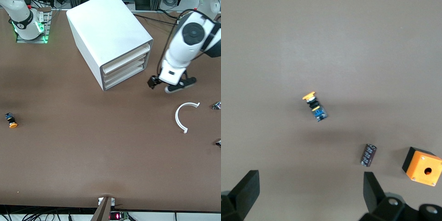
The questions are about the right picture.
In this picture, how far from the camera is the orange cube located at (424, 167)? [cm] Roughly 49.4 cm from the viewpoint.
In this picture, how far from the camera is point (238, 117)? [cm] Roughly 51.3 cm from the viewpoint.
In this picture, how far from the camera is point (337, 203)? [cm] Roughly 57.5 cm from the viewpoint.
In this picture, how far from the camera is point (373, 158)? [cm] Roughly 54.9 cm from the viewpoint.
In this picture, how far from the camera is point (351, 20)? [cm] Roughly 47.3 cm from the viewpoint.
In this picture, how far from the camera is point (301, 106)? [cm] Roughly 51.3 cm from the viewpoint.
